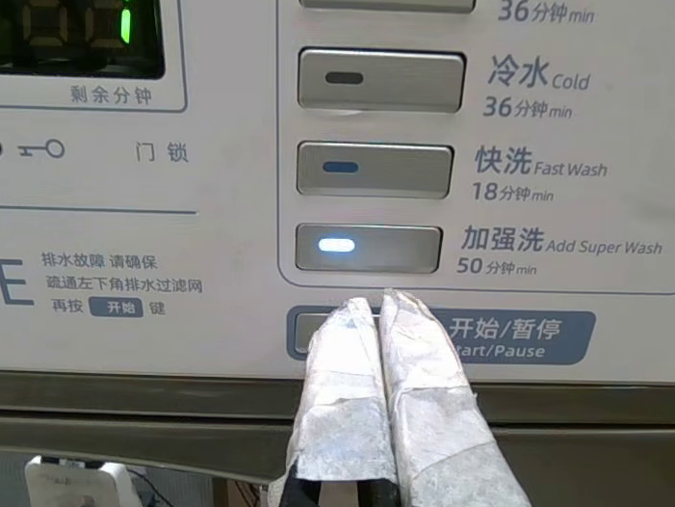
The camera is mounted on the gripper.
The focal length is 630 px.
Starting from the centre of the picture, which direction leads toward the display, right or left?
Answer:
Left.
To push the lowest grey button at (x=337, y=247) away from the display, should I put my hand on the left or right side of the lowest grey button at (x=337, y=247), as seen from the camera?
Answer:
Left.
Ranking the objects by how close they appear to the image's bottom edge, closest first, does the display rank above the lowest grey button at (x=337, y=247)?
Answer:
No.
